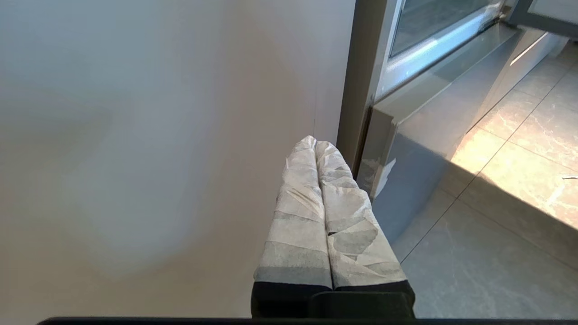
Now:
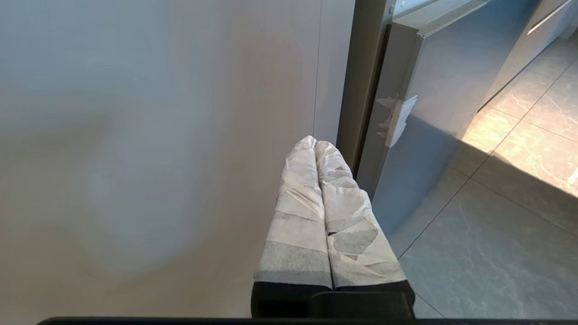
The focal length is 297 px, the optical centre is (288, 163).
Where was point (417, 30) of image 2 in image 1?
[392, 118]
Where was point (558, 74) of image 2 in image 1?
[544, 94]
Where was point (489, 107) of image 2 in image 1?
[478, 127]
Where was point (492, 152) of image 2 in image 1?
[478, 173]
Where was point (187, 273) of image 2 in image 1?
[205, 308]
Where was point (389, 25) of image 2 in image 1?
[371, 108]
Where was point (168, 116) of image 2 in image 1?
[199, 207]
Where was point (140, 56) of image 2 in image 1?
[183, 178]
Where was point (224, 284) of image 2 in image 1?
[234, 311]
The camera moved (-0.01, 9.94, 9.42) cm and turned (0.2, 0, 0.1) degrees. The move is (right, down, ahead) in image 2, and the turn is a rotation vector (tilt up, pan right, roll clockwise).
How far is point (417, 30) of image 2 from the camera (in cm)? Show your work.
Same point in image 1: (392, 118)
Lens distortion: small
Without the rotation = (392, 118) rotated by (-0.2, 0, -0.1) degrees = (392, 119)
Shift in y = 119 - 30 = 89 px
Pixels from centre = 119 - 163 = -44 px
Depth = (focal length · move down - pixels from centre · move ahead) / shift = (297 · 9.94 - (-44) · 9.42) / 89 = (2952.18 - (-414.48)) / 89 = 3366.66 / 89 = 37.8 cm
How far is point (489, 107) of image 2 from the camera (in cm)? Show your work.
Same point in image 1: (478, 127)
Lens distortion: small
Without the rotation = (478, 127) rotated by (-0.2, 0, -0.1) degrees = (478, 128)
Shift in y = 128 - 107 = 21 px
Pixels from centre = 128 - 163 = -35 px
Depth = (focal length · move down - pixels from centre · move ahead) / shift = (297 · 9.94 - (-35) · 9.42) / 21 = (2952.18 - (-329.7)) / 21 = 3281.88 / 21 = 156.3 cm
